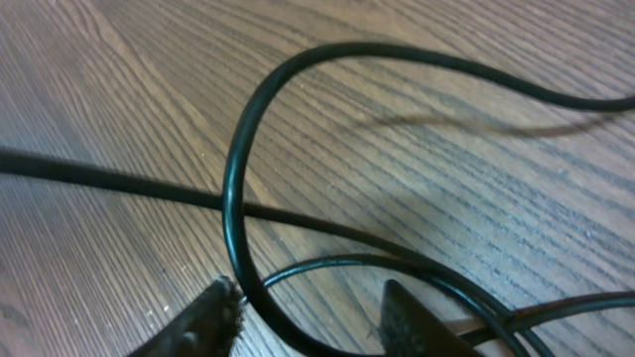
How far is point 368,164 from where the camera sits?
164 millimetres

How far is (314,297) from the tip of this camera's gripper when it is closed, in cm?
6.5

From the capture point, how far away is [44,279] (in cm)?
20.1

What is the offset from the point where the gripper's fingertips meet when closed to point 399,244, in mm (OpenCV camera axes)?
(40, -3, 56)

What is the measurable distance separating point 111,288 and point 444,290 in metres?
0.18

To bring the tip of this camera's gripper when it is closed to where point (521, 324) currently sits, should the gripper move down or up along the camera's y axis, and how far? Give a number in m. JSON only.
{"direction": "down", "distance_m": 0.026}

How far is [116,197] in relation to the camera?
201mm

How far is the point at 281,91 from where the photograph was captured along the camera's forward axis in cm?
18.8

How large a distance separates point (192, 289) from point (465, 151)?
0.516ft

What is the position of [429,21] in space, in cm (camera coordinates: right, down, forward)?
(6.3, -8.5, 17.5)

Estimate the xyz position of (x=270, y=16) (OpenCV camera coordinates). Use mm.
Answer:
(-28, -102, 204)

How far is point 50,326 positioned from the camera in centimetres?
19.1

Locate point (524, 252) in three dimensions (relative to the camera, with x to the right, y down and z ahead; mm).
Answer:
(90, 32, 137)

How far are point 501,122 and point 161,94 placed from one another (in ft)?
0.66

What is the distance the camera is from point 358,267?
6.03 inches

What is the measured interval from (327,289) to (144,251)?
111mm

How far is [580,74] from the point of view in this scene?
14.8 centimetres

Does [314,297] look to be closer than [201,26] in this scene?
Yes

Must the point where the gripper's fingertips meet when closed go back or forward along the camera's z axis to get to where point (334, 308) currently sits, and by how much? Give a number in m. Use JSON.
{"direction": "forward", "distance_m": 0.057}

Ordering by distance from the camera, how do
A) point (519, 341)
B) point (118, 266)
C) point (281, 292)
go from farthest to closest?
1. point (118, 266)
2. point (281, 292)
3. point (519, 341)

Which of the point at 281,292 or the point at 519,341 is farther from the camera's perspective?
the point at 281,292

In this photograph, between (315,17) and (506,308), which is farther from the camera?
(315,17)

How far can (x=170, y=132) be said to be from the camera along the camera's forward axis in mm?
202

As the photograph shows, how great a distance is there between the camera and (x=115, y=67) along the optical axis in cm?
23.0

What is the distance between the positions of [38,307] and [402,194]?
0.23 m

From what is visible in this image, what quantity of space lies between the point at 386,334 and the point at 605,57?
0.16 m

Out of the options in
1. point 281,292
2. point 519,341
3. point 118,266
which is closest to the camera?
point 519,341
